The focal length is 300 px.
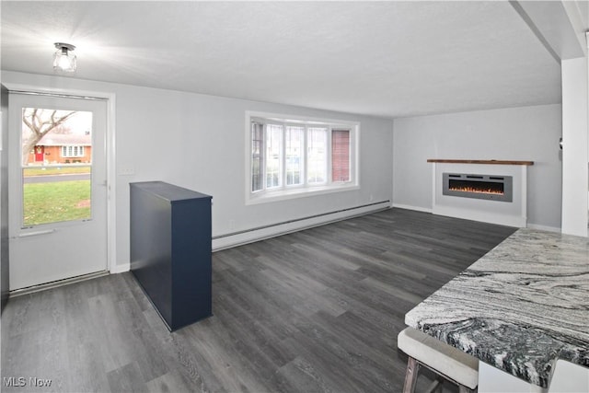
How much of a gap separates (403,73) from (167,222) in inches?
110

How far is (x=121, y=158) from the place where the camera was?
11.9 ft

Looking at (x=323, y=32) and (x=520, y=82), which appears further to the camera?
(x=520, y=82)

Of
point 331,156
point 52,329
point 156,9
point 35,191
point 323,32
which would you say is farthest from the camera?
point 331,156

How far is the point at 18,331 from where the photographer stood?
2473mm

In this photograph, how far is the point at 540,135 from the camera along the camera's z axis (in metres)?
5.52

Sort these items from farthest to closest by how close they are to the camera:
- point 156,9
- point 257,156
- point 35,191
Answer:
point 257,156
point 35,191
point 156,9

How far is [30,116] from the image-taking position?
10.4 feet

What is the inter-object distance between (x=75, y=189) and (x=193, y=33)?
2.53 metres

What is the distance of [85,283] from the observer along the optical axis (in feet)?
11.2

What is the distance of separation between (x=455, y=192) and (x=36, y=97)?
23.7 feet

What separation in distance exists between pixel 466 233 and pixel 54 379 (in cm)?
581

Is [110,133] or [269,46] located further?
[110,133]

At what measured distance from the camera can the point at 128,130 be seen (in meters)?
3.67

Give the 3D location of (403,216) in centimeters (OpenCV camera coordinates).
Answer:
(244, 45, 673)

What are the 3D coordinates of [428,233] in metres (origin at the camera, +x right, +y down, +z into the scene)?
(2.40, 0.66, 5.41)

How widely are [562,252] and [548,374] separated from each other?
1.10 m

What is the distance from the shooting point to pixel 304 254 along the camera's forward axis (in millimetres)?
4352

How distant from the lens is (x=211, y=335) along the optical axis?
2455mm

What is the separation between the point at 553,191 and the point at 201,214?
619 centimetres

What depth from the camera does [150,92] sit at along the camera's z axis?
382 cm

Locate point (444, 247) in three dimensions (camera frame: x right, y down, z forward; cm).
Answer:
(231, 78, 464)
